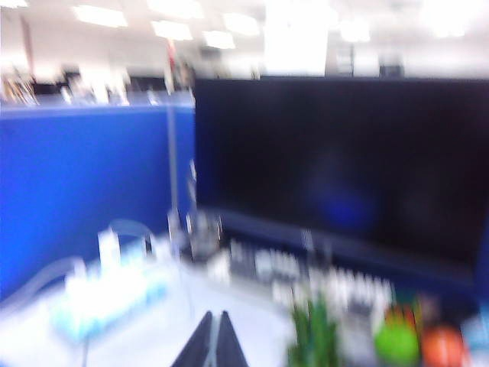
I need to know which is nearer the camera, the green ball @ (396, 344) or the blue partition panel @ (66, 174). the green ball
